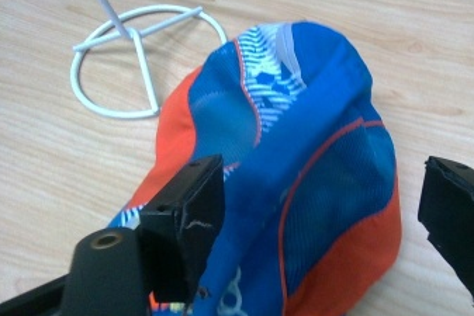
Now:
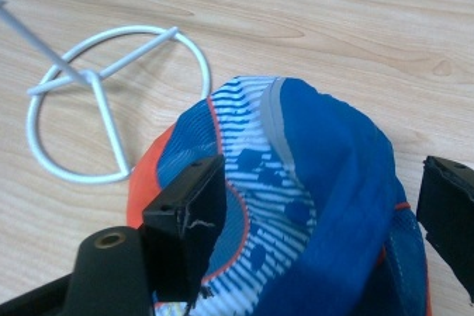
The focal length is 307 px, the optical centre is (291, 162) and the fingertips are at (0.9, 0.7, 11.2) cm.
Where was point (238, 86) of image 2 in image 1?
[257, 32]
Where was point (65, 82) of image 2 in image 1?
[109, 38]
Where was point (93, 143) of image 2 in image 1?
[126, 90]
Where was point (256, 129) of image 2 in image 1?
[271, 61]
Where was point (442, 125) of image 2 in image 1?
[413, 87]
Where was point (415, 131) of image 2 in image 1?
[392, 90]
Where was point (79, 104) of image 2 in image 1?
[115, 61]
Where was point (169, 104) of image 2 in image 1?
[192, 64]
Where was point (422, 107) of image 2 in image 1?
[398, 73]
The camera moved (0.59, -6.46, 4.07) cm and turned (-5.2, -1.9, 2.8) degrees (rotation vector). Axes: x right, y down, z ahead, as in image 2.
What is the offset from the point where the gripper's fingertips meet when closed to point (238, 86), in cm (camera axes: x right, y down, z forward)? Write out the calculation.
Match in image 1: (257, 32)
Lens distortion: small
With the camera's turn undone = (257, 32) rotated by (5.2, 1.9, -2.8) degrees = (259, 0)
Shift in y = 0 - 86 = -86 px
Pixels from centre = 0 - 162 = -162 px
Depth = (focal length * move down - pixels from centre * move ahead) / shift = (307 * (-6.46) - (-162) * 4.07) / (-86) = (-1983.22 - (-659.34)) / (-86) = -1323.88 / (-86) = 15.4 cm
Right of the camera = (x - centre x) * depth / focal length = (238 - 291) * 15.4 / 307 = -2.7 cm
Down from the camera = (y - centre y) * depth / focal length = (86 - 162) * 15.4 / 307 = -3.8 cm
From the fingertips = (right, down, depth) - fingertips = (-2.7, -3.8, 15.4) - (0.9, 0.7, 11.2) = (-3.6, -4.5, 4.2) cm
Between the fingers? no
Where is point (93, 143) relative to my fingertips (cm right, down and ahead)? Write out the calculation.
Match in image 1: (126, 90)
Lens distortion: small
With the camera's turn undone = (126, 90) rotated by (5.2, 1.9, -2.8) degrees = (131, 70)
Shift in y = 70 - 143 = -73 px
Pixels from centre = 70 - 162 = -92 px
Depth = (focal length * move down - pixels from centre * move ahead) / shift = (307 * (-6.46) - (-92) * 4.07) / (-73) = (-1983.22 - (-374.44)) / (-73) = -1608.78 / (-73) = 22.0 cm
Right of the camera = (x - centre x) * depth / focal length = (93 - 291) * 22.0 / 307 = -14.2 cm
Down from the camera = (y - centre y) * depth / focal length = (143 - 162) * 22.0 / 307 = -1.4 cm
From the fingertips = (right, down, depth) - fingertips = (-14.2, -1.4, 22.0) - (0.9, 0.7, 11.2) = (-15.1, -2.1, 10.8) cm
Between the fingers? no
